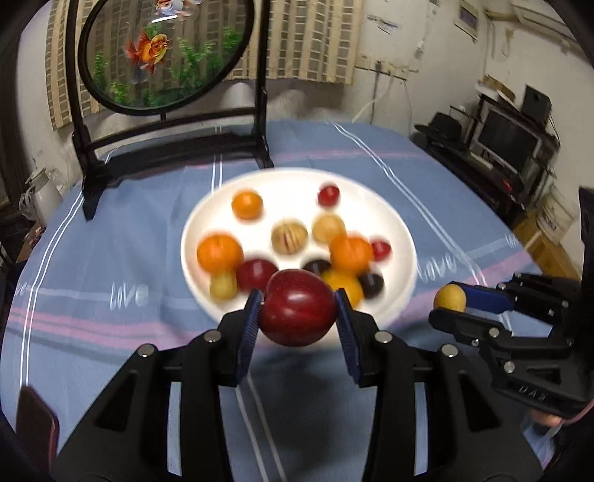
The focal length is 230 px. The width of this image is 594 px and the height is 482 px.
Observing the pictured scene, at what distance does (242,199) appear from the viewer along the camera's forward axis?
10.23 inches

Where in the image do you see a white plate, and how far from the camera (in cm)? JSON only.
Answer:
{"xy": [212, 219], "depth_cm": 25.8}

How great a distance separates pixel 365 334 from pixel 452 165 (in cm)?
121.0

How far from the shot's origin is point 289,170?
1.065 ft

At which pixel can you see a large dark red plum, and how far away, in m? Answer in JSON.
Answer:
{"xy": [297, 310], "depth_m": 0.093}

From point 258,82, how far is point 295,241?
0.915 ft

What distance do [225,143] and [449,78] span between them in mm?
1436

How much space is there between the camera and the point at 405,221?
1.004 feet

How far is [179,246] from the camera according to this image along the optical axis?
242 millimetres

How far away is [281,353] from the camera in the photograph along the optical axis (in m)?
0.174

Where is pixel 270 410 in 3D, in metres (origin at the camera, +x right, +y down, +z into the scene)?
(-0.020, 0.134, 0.136)

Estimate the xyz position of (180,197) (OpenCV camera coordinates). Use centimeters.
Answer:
(-17.6, -5.7, 30.9)

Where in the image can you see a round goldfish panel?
(163, 52)

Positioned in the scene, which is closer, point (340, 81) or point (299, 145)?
point (299, 145)

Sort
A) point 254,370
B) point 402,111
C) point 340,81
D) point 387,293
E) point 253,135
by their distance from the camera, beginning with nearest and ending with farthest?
point 254,370, point 387,293, point 253,135, point 340,81, point 402,111

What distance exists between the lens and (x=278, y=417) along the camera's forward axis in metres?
0.133

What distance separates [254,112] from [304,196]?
0.182 m

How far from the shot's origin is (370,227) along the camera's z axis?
28.3cm

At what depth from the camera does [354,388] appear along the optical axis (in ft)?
0.506

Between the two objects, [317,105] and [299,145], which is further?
[317,105]
